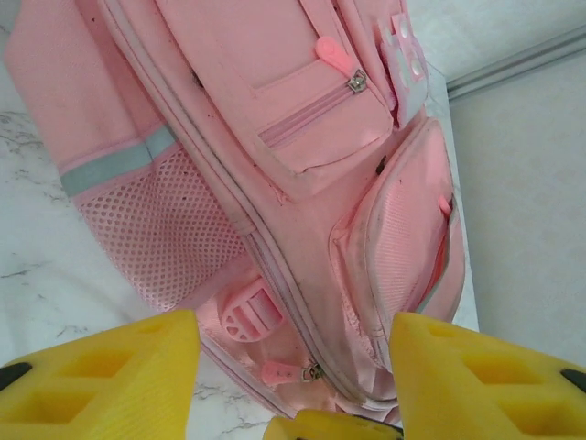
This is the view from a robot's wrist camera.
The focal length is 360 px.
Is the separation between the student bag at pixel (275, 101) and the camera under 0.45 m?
yes
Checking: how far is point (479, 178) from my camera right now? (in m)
~0.687 m
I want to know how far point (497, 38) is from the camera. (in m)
~0.580 m
